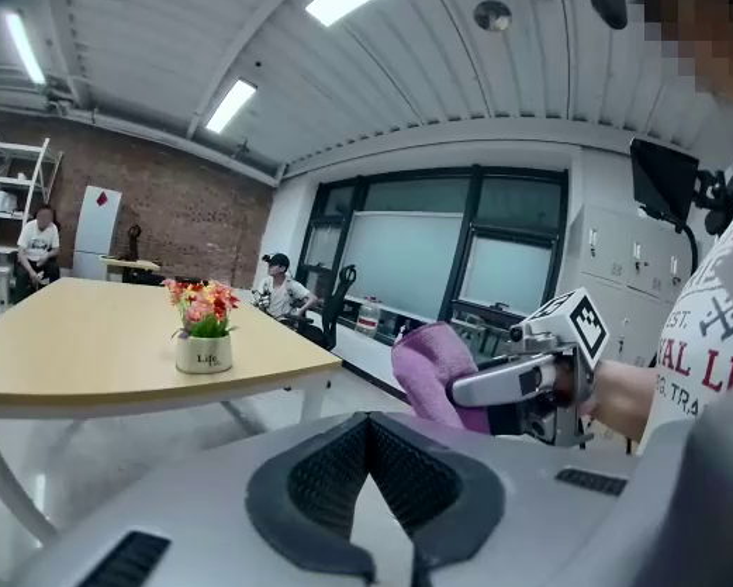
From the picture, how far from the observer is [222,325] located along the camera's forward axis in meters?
0.430

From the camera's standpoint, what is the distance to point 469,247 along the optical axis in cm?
209.4

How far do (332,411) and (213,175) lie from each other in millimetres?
4283

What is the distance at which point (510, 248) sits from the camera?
1.887 meters

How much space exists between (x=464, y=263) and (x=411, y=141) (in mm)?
1520

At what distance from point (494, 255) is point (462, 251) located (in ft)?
1.111

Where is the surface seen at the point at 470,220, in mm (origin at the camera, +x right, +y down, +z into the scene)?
(1089, -784, 2066)

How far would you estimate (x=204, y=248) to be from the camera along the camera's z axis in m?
3.295

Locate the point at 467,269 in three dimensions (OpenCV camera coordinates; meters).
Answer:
(1.063, -0.263, 2.113)

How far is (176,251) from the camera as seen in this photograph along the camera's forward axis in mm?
2918

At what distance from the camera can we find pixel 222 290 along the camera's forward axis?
16.39 inches

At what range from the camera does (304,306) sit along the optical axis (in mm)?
2145

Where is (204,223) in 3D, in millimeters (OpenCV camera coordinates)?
(-2884, -1310, 3212)

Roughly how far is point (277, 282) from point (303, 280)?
5.451ft

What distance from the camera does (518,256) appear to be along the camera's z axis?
72.21 inches

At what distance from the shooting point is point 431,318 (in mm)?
2300
